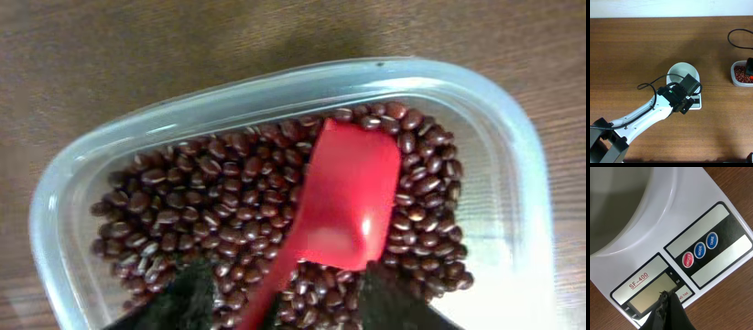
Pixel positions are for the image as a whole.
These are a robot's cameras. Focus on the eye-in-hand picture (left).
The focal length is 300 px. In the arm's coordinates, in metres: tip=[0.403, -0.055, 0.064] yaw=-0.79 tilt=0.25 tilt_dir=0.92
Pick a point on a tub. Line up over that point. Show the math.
Tub: pixel (69, 187)
Where the gripper would land: (293, 238)
Gap right in the image ≈ -0.072 m
Gap up in the image ≈ 0.027 m
Image right, in the arm's axes = (cos(yaw), sin(yaw)) = (cos(-0.79), sin(-0.79)) = (0.704, -0.710)
Image up, in the arm's axes = (-sin(yaw), cos(yaw)) = (0.710, 0.704)
Move = gap right · image right + gap up · image up = -0.072 · (0.704, -0.710) + 0.027 · (0.710, 0.704) = (-0.032, 0.070) m
Goal = tip + move = (0.403, -0.055) + (-0.032, 0.070) = (0.371, 0.015) m
Length of the move = √((-0.032)² + 0.070²) = 0.077 m
Lined up before moving (within 0.02 m)? 0.077 ≥ 0.02, so no
